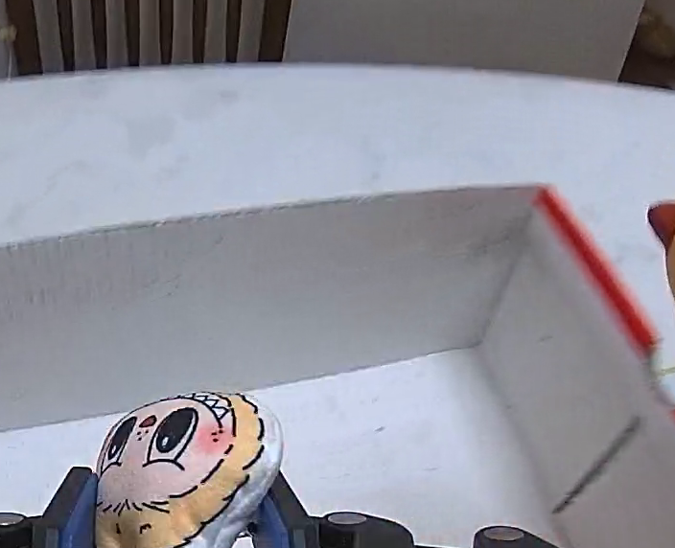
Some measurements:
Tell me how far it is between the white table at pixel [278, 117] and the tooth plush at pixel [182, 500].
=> About 40.2cm.
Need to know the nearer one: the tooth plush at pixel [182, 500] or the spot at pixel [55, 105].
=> The tooth plush at pixel [182, 500].
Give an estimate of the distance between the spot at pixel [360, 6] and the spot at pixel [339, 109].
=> About 81.2cm.
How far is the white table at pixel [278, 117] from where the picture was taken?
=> About 49.7cm.
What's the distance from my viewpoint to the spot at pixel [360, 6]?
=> About 124.0cm.
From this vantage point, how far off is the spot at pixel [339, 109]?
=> About 51.5cm.
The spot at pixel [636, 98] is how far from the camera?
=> About 63.2cm.
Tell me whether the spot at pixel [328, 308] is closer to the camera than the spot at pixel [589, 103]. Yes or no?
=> Yes.
